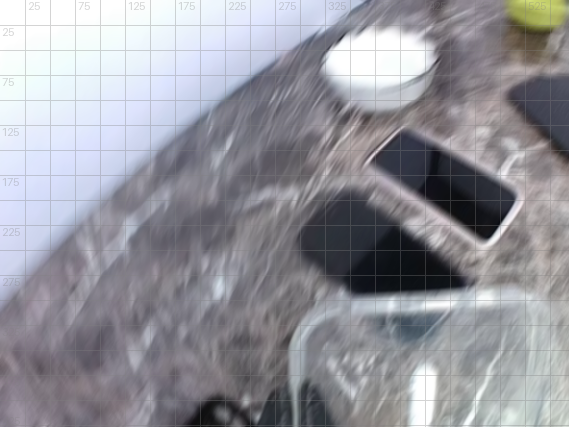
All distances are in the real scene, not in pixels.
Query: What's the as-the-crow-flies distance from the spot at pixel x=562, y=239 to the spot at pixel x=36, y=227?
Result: Best guess: 64.0 cm.
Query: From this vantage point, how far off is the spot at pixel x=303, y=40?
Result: 57.7 cm.
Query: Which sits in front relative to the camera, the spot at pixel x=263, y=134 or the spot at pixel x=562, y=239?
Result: That's the spot at pixel x=562, y=239.
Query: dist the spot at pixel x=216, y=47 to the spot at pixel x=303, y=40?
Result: Approximately 16.5 cm.
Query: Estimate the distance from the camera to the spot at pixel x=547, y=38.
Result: About 40.7 cm from the camera.
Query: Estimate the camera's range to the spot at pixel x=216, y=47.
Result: 49.2 cm from the camera.
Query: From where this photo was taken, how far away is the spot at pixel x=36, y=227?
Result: Approximately 44.9 cm.
